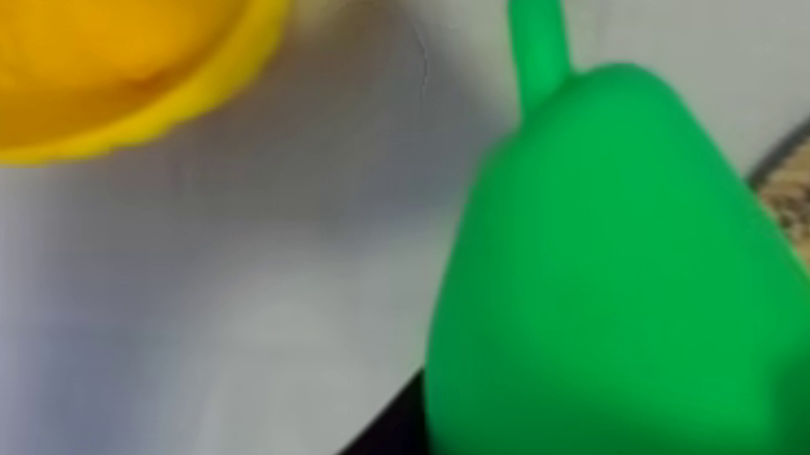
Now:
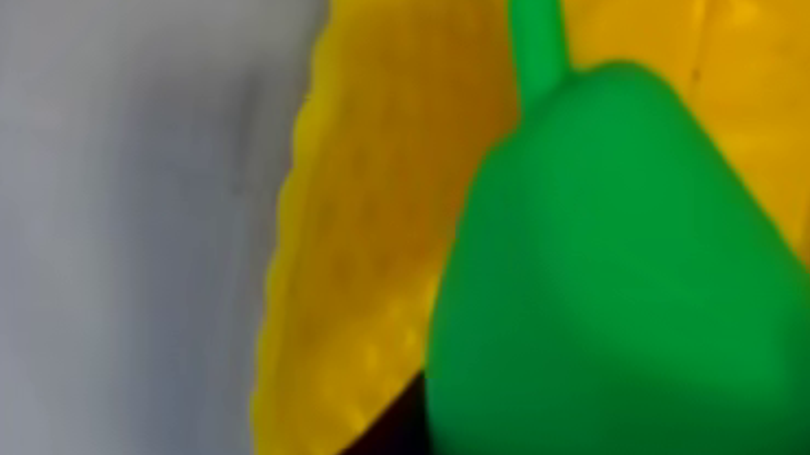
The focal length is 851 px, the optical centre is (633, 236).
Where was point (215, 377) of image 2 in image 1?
out of view
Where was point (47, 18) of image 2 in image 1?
out of view
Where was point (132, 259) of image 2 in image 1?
out of view
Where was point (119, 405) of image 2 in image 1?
out of view
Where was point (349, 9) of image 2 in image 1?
out of view
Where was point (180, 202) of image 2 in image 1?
out of view
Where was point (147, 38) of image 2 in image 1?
out of view
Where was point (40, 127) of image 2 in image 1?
out of view
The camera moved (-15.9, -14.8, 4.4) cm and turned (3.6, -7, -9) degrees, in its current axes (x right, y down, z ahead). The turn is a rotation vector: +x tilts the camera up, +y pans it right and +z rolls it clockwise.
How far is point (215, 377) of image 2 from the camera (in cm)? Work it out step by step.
Match in image 1: out of view, so can't triangulate
Depth ≈ 30.4 cm
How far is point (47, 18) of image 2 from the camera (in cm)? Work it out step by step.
Match in image 1: out of view, so can't triangulate
Depth ≈ 29.2 cm
